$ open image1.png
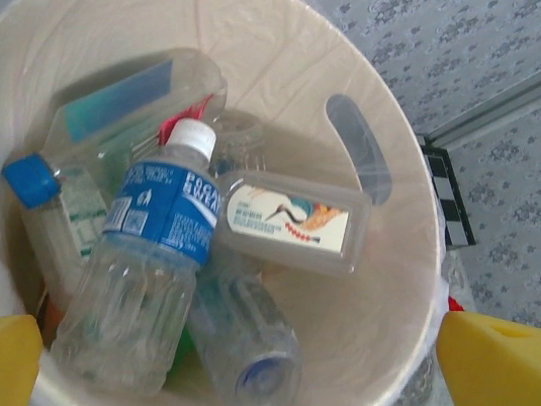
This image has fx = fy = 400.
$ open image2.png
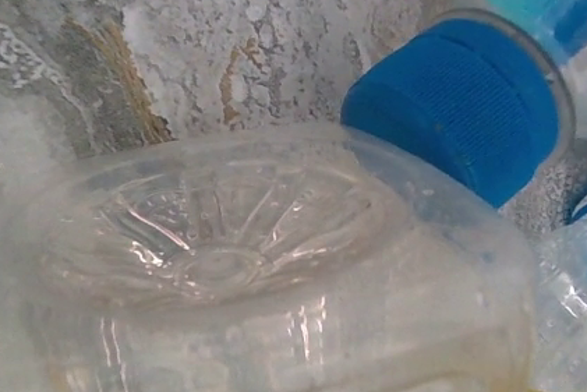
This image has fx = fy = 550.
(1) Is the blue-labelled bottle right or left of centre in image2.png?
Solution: Right.
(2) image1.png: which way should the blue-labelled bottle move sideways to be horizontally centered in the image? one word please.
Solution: Right.
